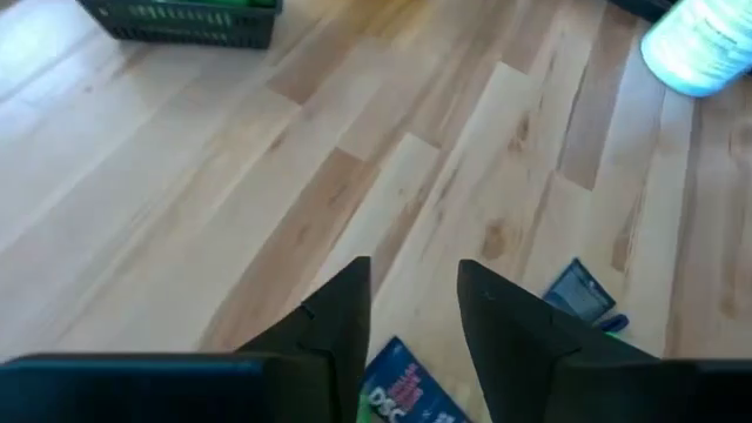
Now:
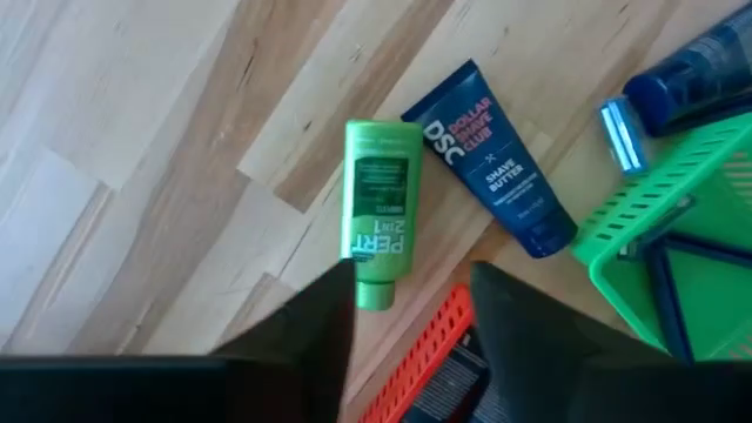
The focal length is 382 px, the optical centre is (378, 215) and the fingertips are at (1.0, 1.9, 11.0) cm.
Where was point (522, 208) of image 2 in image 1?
out of view
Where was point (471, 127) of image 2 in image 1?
[405, 389]
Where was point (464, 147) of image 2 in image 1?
[403, 408]
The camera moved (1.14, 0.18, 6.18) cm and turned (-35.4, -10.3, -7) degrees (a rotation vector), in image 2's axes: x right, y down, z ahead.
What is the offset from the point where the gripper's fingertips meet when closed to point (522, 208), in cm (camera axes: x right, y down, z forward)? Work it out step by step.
Same point in image 1: out of view, so can't triangulate
Estimated depth ~ 18.8 cm
Right of the camera = (x - centre x) * depth / focal length = (522 - 378) * 18.8 / 382 = 7.1 cm
Down from the camera = (y - centre y) * depth / focal length = (208 - 215) * 18.8 / 382 = -0.3 cm
Offset = (right, down, depth) - fingertips = (7.1, -0.3, 18.8) - (1.0, 1.9, 11.0) = (6.1, -2.2, 7.8) cm
Would closing now pinch that exact spot? no
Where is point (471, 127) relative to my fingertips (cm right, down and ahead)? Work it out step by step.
Same point in image 1: (405, 389)
Lens distortion: small, but there's too little parallax to triangulate reliably
Estimated depth ~ 19.1 cm
Right of the camera = (x - centre x) * depth / focal length = (471 - 378) * 19.1 / 382 = 4.7 cm
Down from the camera = (y - centre y) * depth / focal length = (127 - 215) * 19.1 / 382 = -4.4 cm
Offset = (right, down, depth) - fingertips = (4.7, -4.4, 19.1) - (1.0, 1.9, 11.0) = (3.7, -6.3, 8.1) cm
Would closing now pinch that exact spot? no
